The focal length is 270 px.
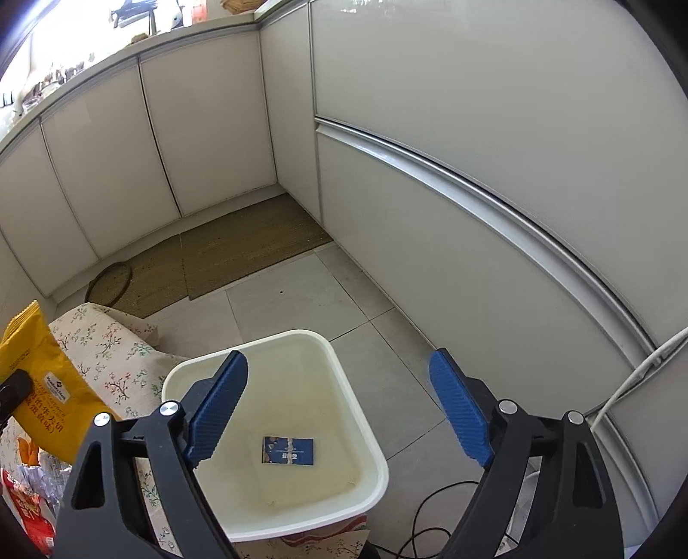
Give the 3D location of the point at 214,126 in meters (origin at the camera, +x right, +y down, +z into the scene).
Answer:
(-0.412, -0.524, 0.698)

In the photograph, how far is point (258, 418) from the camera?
0.423 m

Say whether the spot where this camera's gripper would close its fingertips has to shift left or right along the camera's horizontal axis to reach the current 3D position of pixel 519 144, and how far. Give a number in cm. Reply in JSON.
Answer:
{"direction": "right", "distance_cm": 17.7}

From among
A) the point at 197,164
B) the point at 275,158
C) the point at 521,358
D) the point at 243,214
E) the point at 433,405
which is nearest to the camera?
the point at 521,358

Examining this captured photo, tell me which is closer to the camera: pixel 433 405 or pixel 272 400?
pixel 272 400

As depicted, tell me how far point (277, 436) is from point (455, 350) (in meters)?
0.360

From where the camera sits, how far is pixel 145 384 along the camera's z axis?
26.3 cm

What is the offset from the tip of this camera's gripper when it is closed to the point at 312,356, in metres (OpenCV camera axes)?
(-0.034, 0.055, 0.199)

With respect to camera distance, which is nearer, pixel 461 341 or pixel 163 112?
pixel 461 341

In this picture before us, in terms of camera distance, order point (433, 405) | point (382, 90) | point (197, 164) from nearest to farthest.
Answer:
point (382, 90)
point (433, 405)
point (197, 164)

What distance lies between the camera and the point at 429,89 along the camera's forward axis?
0.807 ft

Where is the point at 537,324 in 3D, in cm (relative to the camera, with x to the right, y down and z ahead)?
(23.6, 4.7, 24.6)

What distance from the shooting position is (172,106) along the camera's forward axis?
567 mm

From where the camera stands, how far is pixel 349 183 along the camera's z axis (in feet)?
1.690

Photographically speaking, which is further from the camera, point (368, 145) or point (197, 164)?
point (197, 164)

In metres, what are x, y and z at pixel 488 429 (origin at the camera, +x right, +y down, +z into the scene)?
(0.046, 0.044, 0.062)

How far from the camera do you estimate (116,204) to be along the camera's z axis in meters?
0.652

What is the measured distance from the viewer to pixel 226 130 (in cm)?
73.2

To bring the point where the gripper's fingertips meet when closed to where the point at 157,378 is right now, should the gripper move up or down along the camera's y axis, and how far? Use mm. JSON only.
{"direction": "down", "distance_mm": 92}

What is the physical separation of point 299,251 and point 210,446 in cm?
76.6

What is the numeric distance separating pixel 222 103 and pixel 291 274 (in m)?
0.619

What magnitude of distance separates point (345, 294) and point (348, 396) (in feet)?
1.465

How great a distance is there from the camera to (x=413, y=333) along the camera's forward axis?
1.973 ft

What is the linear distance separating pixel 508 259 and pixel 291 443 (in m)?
0.458

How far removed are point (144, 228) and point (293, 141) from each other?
0.636m

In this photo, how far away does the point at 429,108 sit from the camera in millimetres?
263

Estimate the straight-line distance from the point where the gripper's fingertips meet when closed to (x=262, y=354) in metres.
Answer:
0.213
